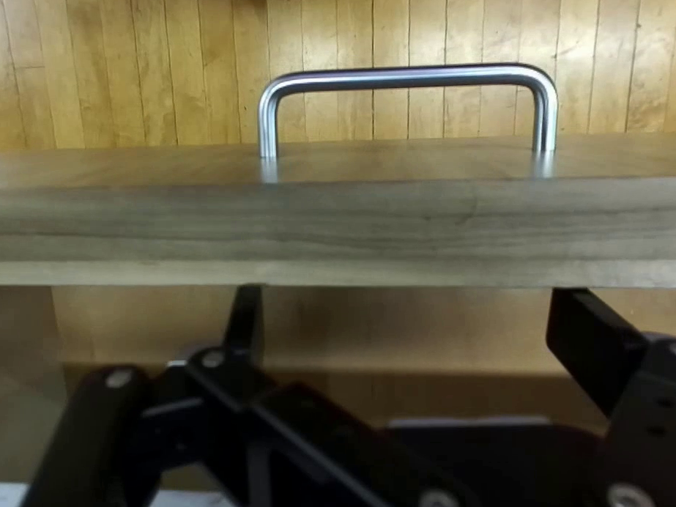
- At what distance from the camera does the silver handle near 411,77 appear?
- about 0.19 metres
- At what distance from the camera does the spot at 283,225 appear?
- about 0.14 metres
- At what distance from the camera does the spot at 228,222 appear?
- about 0.14 metres
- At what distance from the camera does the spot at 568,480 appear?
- about 0.09 metres
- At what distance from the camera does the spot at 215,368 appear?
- about 0.11 metres
